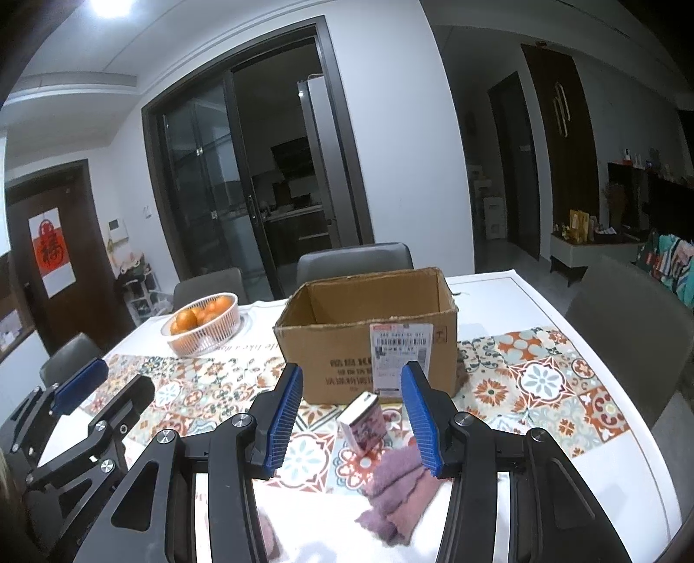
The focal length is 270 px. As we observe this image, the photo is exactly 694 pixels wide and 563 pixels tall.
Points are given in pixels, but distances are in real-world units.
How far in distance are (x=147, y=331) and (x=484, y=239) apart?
11.964 feet

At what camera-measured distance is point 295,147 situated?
3.18 metres

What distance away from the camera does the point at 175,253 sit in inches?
69.73

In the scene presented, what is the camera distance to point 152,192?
5.034ft

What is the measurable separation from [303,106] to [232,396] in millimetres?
1772

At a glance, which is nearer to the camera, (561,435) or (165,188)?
(561,435)

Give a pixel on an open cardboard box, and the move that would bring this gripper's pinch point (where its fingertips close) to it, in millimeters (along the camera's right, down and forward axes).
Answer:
(365, 342), offset (17, 16, 190)

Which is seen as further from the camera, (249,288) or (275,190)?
(275,190)

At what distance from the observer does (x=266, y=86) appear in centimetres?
205.0

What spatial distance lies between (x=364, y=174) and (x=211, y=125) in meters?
1.18

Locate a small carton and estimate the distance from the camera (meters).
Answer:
[365, 422], 0.282 meters

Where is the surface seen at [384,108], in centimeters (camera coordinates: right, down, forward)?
(18.0, -103.1, 117.1)

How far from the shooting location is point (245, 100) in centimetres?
221.7

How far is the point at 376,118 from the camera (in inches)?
47.44

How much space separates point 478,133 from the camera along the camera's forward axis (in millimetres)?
2765

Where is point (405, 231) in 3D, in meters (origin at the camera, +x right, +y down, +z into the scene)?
(0.311, -0.382, 1.468)

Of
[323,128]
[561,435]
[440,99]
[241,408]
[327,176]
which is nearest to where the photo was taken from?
[561,435]

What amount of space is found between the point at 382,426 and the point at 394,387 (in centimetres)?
5.9

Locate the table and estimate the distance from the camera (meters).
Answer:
[542,303], 0.491 meters

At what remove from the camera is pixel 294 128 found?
3041mm

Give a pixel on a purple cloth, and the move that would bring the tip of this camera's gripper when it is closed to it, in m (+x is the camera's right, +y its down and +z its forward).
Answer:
(399, 494), offset (0.049, 0.165, 0.089)
